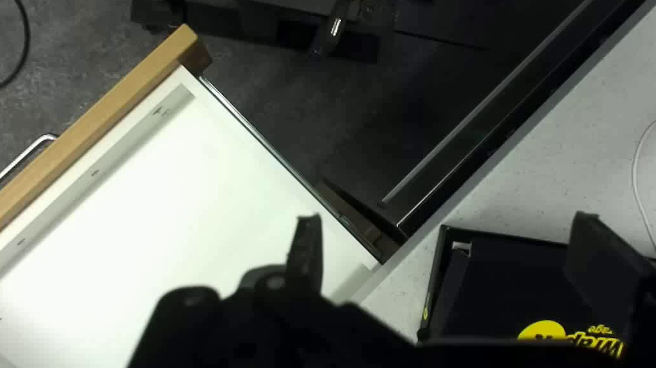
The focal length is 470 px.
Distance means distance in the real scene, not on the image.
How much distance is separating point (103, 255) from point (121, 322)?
0.086m

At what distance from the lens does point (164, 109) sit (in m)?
0.519

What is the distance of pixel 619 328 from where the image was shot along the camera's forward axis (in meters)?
0.127

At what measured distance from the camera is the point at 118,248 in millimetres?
574

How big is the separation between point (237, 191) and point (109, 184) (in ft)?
0.475

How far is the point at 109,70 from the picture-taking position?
1210 millimetres

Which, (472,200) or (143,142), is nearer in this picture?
(472,200)

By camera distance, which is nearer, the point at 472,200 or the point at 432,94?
the point at 472,200

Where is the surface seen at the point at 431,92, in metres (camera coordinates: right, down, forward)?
(0.300, -0.266, 1.337)

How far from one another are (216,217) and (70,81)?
0.848m

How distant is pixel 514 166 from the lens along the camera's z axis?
0.465 m

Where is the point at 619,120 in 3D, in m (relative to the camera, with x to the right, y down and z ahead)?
(0.302, -0.066, 0.470)

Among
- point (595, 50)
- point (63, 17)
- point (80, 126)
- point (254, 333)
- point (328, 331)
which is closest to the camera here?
point (328, 331)

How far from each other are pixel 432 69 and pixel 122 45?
82.5 cm

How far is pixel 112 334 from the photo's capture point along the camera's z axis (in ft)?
1.919

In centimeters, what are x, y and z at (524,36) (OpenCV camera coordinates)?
(56.9, -42.8, 132.3)

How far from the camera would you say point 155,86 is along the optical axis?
46.7 centimetres

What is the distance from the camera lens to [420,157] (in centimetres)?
135.8

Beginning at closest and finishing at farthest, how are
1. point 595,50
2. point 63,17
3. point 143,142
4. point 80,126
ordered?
1. point 80,126
2. point 595,50
3. point 143,142
4. point 63,17

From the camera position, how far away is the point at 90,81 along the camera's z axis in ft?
3.960

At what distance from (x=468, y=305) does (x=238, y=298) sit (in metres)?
0.333

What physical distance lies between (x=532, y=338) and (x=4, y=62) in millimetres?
1300
